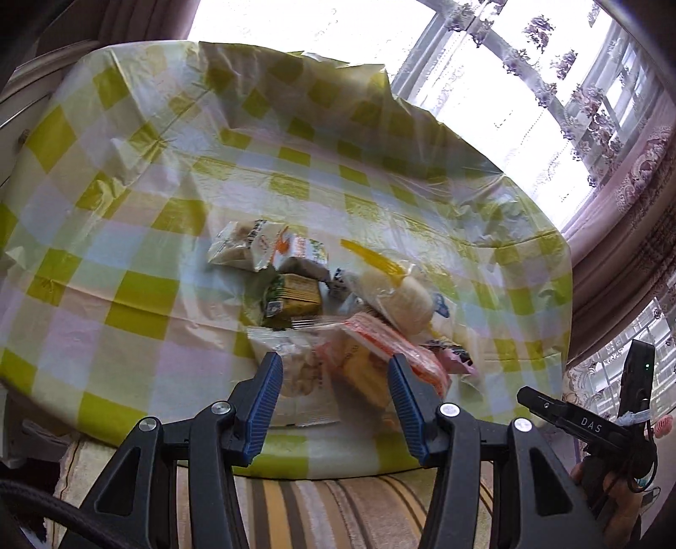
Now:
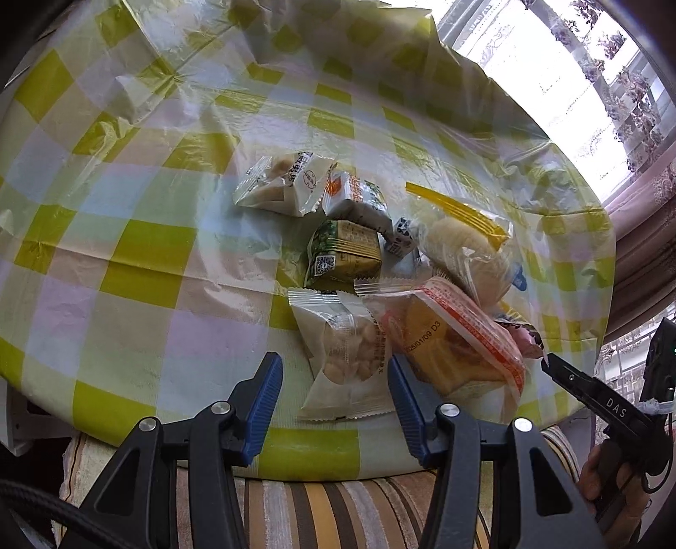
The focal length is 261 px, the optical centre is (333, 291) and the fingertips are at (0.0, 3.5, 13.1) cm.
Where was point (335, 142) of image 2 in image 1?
[291, 204]
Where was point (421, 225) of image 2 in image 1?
[350, 273]
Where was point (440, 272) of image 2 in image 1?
[365, 309]
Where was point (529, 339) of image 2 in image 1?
[452, 357]
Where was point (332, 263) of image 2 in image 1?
[280, 307]
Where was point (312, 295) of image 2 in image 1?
[265, 332]
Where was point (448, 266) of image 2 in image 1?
[370, 303]
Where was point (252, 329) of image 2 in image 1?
[221, 356]
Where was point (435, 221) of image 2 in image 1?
[360, 270]
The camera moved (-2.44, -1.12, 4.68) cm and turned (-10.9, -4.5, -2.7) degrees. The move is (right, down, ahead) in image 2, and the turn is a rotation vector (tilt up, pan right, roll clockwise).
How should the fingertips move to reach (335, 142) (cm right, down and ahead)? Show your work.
In image 1: (291, 204)
Lens distortion: too large to triangulate
Estimated depth ≈ 24.4 cm
Right of the camera ≈ 0.3 cm
Down from the camera ≈ -15.8 cm
From the fingertips = (right, down, depth) - fingertips = (0.3, -15.8, 24.4) - (0.0, 3.5, 13.1) = (0.3, -19.3, 11.3) cm
Between the fingers? no
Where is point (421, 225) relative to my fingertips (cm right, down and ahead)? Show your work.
In image 1: (350, 273)
Lens distortion: too large to triangulate
Estimated depth ≈ 15.6 cm
Right of the camera ≈ 5.6 cm
Down from the camera ≈ -4.2 cm
From the fingertips = (right, down, depth) - fingertips = (5.6, -4.2, 15.6) - (0.0, 3.5, 13.1) = (5.6, -7.7, 2.5) cm
Between the fingers? no
